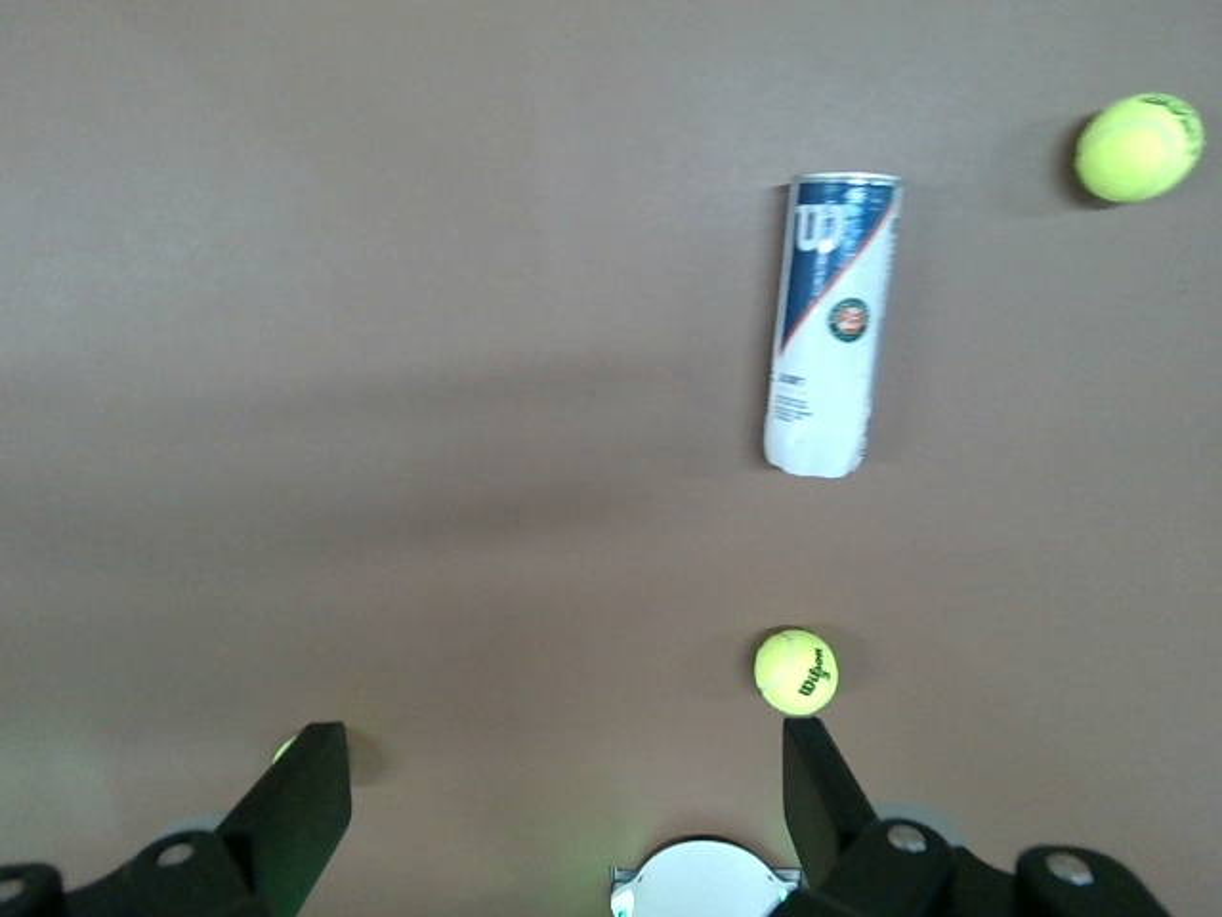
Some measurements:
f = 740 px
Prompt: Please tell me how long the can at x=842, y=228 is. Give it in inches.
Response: It measures roughly 8.2 in.

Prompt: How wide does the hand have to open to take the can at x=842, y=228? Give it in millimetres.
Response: 71 mm

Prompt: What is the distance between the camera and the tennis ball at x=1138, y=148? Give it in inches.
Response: Around 18.7 in.

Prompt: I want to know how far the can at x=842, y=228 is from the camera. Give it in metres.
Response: 0.487 m or so.

